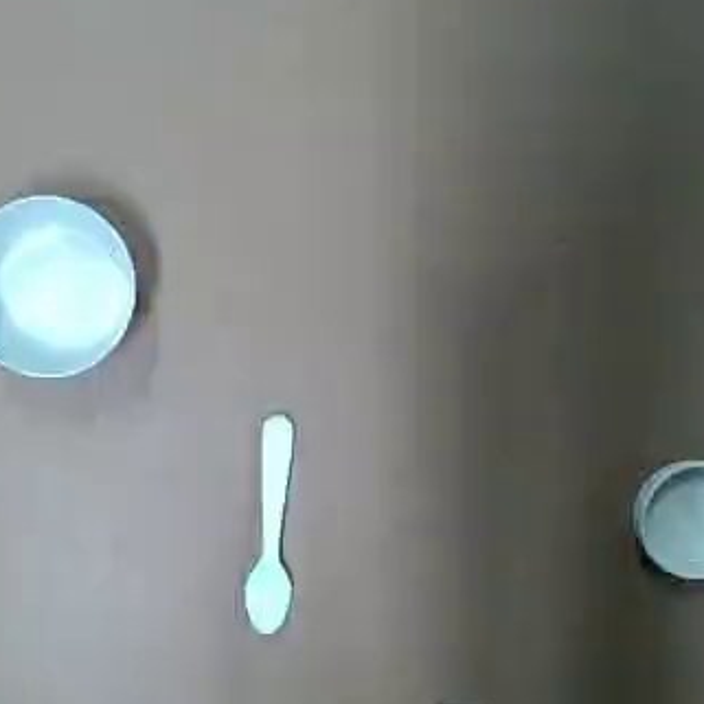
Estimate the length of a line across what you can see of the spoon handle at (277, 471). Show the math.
Physical size ≈ 10.5 cm
Endpoints: (277, 415), (277, 558)
Apparent size = 558 − 415 = 143 px
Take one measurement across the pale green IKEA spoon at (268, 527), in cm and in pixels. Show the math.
Physical size ≈ 16.1 cm
Endpoints: (267, 632), (270, 415)
Apparent size = √((270 − 267)² + (632 − 415)²) = 217 px
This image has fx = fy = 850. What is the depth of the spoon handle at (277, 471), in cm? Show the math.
Distance = focal length × physical size / apparent size = 850 × 10.5 / 143 = 62.4 cm
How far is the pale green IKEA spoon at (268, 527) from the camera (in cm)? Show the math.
Distance = focal length × physical size / apparent size = 850 × 16.1 / 217 = 63.1 cm
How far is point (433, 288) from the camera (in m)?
0.601
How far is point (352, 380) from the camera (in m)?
0.611
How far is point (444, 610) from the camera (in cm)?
62.6
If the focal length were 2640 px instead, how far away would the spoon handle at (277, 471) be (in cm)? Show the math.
Distance = focal length × physical size / apparent size = 2640 × 10.5 / 143 = 193.8 cm
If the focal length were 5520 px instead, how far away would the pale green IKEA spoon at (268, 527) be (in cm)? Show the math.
Distance = focal length × physical size / apparent size = 5520 × 16.1 / 217 = 409.5 cm
